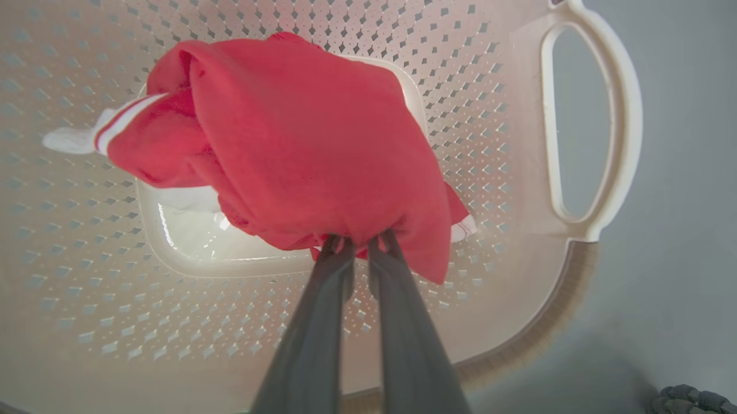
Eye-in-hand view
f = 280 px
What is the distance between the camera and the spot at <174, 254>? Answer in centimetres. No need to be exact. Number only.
24
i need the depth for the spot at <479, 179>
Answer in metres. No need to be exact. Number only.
0.22
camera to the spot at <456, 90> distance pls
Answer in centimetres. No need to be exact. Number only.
23
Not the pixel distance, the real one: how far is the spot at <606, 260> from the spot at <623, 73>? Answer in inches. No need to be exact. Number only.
12
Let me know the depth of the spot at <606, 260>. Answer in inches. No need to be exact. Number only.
14
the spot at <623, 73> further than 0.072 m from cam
yep
